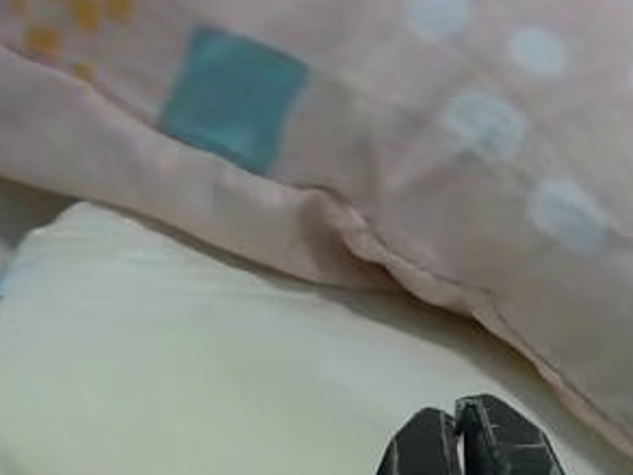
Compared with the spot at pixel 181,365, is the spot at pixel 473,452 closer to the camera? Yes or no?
yes
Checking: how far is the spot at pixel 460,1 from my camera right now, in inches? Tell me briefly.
Estimated at 7.3 inches.
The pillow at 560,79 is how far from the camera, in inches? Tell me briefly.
It's roughly 6.9 inches from the lens.
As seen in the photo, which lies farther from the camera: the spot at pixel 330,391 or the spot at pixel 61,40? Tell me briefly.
The spot at pixel 61,40 is deeper.
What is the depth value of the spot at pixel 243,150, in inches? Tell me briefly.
Roughly 8.2 inches.
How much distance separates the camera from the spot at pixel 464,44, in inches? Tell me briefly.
The depth is 7.2 inches.
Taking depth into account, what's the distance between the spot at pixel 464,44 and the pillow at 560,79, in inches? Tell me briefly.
About 0.8 inches.
